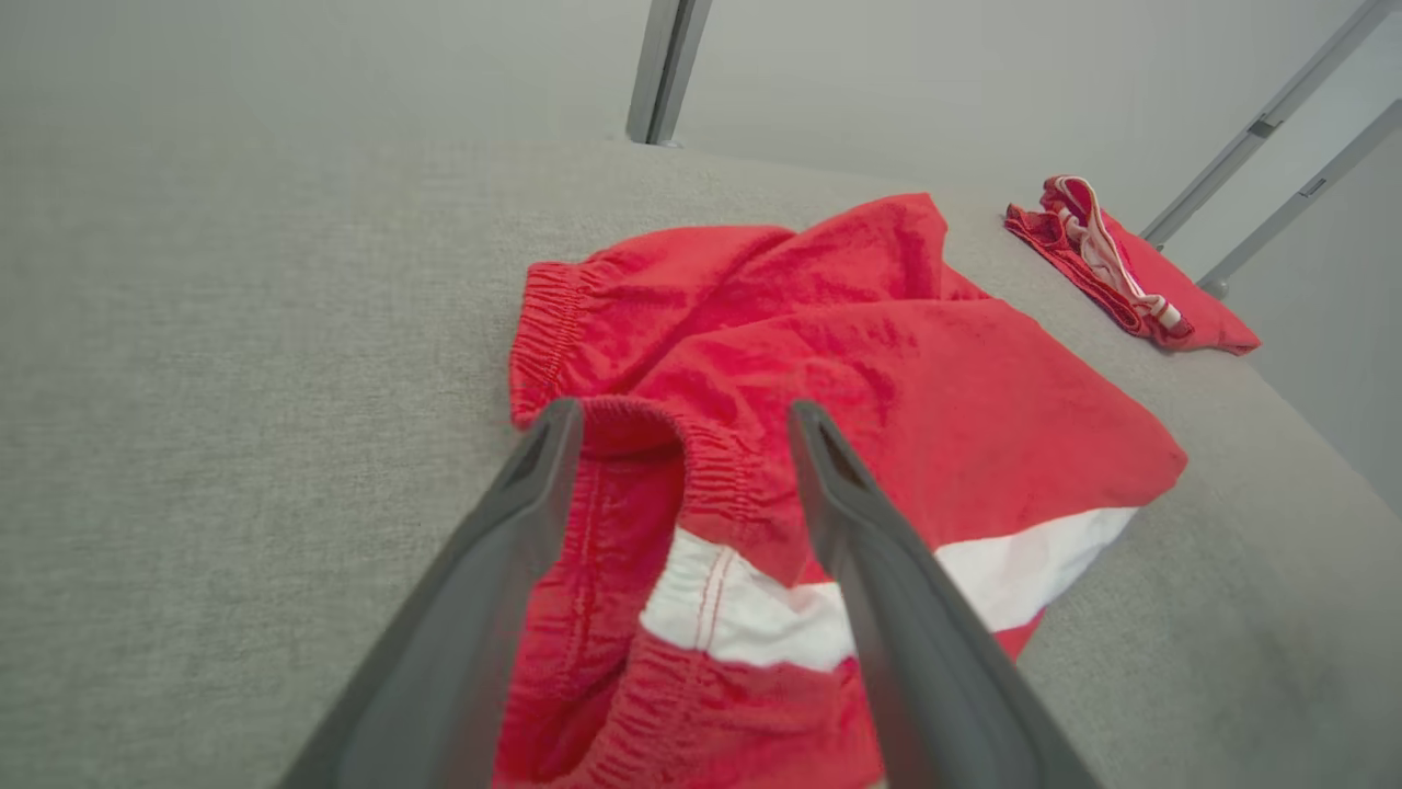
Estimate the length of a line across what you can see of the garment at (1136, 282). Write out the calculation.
True size ≈ 17.7 cm
Edges: (1041, 200), (1211, 347)
Size in the image = sqrt((1211 - 1041)^2 + (347 - 200)^2) = 225 px
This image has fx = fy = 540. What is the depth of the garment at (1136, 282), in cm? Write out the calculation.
Depth = focal length * true size / size in the image = 540 * 17.7 / 225 = 42.5 cm
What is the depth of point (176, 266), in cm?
19.7
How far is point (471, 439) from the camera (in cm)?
18.2
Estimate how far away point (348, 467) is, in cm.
16.5
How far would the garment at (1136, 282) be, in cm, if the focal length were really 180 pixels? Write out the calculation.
Depth = focal length * true size / size in the image = 180 * 17.7 / 225 = 14.2 cm
